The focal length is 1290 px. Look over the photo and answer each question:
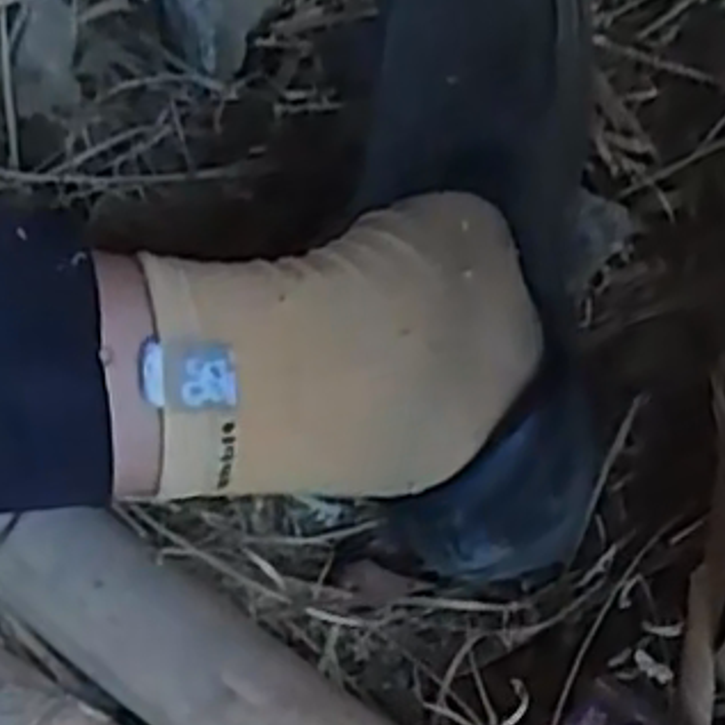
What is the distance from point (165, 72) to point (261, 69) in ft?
0.15

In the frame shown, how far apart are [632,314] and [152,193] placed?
217 mm

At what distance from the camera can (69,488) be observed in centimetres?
43.9

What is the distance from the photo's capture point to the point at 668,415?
1.713ft

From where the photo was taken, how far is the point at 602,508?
1.675ft

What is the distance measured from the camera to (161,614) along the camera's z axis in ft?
1.48

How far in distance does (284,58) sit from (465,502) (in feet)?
0.88

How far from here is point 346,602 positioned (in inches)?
19.73

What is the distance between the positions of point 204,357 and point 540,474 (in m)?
0.13

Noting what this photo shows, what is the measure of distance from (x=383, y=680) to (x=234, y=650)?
75 mm

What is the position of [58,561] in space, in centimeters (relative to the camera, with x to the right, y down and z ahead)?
(-10.9, 7.1, 45.7)

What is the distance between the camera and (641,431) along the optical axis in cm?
51.8

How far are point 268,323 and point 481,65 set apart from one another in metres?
0.14

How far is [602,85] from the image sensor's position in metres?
0.59

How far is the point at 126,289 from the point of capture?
0.43m

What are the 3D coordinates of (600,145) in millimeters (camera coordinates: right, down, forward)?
(106, -95, 595)

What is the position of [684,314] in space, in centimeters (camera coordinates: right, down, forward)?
(13.1, -1.9, 53.0)

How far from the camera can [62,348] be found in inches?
16.18
